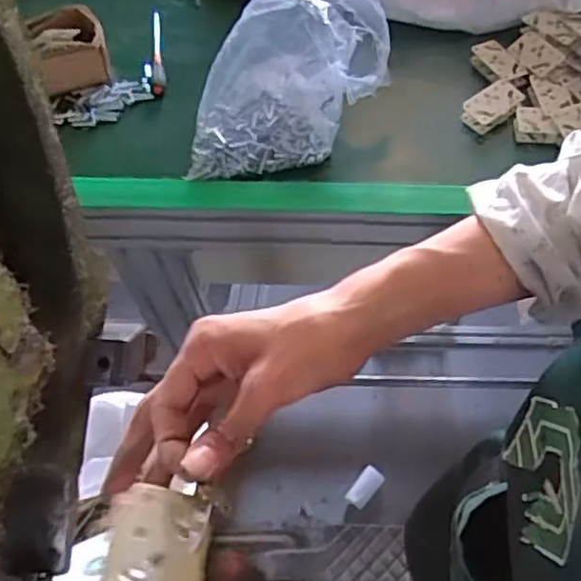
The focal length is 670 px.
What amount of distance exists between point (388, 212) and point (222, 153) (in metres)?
0.201

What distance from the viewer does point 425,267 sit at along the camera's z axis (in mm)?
377

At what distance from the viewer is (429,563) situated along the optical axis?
74.0 cm

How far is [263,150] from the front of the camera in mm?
774

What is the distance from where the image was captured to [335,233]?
77.7cm

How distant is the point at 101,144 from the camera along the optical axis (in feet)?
2.722

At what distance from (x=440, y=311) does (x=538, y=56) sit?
0.560 meters

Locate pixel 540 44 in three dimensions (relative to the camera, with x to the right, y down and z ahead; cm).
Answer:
(32.4, -32.1, 80.9)

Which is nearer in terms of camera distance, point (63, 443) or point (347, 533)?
point (63, 443)

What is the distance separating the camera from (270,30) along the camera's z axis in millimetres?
688

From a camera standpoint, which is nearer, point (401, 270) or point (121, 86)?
point (401, 270)

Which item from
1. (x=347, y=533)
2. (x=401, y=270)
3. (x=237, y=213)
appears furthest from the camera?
(x=347, y=533)

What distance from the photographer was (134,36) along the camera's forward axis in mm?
936

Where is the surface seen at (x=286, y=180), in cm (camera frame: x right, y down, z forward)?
(-0.2, -12.7, 76.6)

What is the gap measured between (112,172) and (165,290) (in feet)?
0.668

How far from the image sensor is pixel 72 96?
88.2 centimetres

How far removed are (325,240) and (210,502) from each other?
1.580ft

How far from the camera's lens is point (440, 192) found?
0.729 m

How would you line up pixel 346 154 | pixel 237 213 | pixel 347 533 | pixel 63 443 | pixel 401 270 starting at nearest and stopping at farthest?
pixel 63 443
pixel 401 270
pixel 237 213
pixel 346 154
pixel 347 533

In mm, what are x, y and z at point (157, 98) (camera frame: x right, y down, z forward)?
(-164, -246, 868)

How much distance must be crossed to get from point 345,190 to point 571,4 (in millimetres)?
424

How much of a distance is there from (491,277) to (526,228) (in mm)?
39
